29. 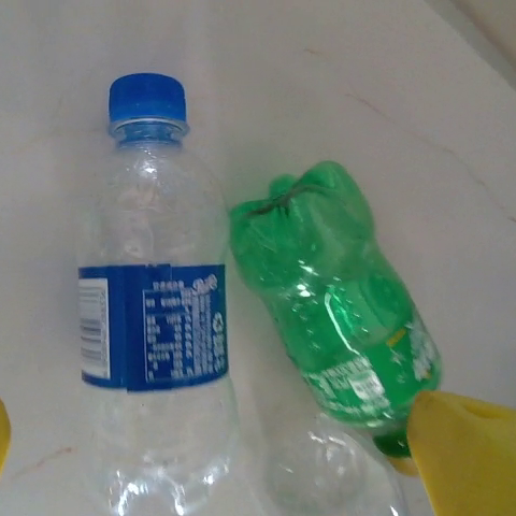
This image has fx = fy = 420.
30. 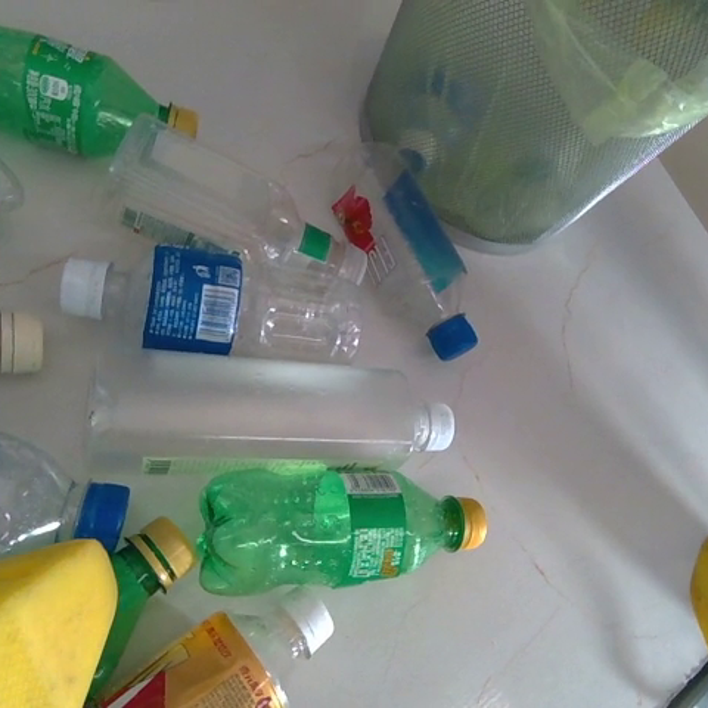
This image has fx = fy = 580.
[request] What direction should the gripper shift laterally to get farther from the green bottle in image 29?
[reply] left
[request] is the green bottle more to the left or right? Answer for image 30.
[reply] left
